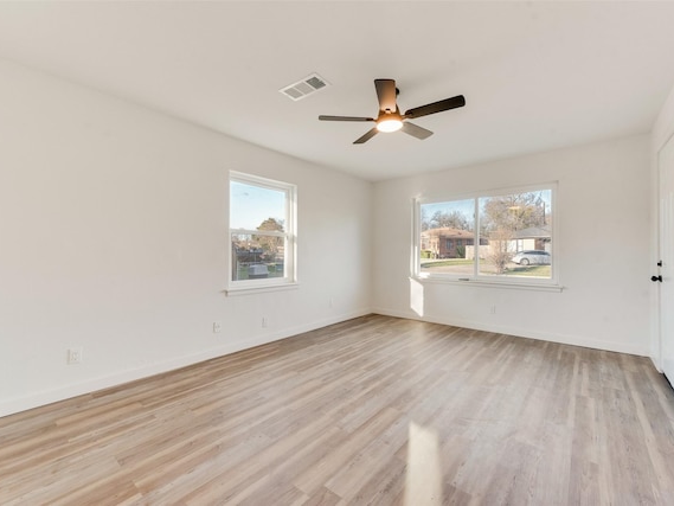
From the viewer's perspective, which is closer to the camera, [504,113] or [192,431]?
[192,431]

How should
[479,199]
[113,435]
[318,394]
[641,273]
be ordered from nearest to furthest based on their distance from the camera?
[113,435], [318,394], [641,273], [479,199]

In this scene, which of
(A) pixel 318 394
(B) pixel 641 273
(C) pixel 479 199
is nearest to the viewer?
(A) pixel 318 394

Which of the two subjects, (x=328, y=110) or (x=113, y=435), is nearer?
(x=113, y=435)

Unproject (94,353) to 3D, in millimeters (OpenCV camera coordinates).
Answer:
(-2098, 871, 2754)

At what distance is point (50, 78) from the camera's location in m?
2.56

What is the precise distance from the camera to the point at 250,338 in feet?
13.0

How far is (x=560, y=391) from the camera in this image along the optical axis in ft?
8.75

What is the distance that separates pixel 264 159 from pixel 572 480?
4162 millimetres

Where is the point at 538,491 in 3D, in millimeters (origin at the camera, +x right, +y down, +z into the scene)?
(1030, 1215, 1563)

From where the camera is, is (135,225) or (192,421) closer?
(192,421)

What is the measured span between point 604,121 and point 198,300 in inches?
187

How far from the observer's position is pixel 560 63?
2221 millimetres

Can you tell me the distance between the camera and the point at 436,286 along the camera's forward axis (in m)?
5.23

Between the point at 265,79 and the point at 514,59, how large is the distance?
6.14 ft

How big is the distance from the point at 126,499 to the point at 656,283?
4.82 metres

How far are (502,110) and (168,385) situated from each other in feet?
13.3

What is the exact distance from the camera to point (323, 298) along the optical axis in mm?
5078

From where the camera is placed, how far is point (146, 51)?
221 cm

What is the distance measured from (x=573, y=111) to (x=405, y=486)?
3.53m

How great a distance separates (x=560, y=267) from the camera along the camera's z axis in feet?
13.4

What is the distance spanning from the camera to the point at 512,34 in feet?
6.42

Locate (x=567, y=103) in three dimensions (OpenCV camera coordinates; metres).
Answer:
(2.14, -1.38, 2.82)
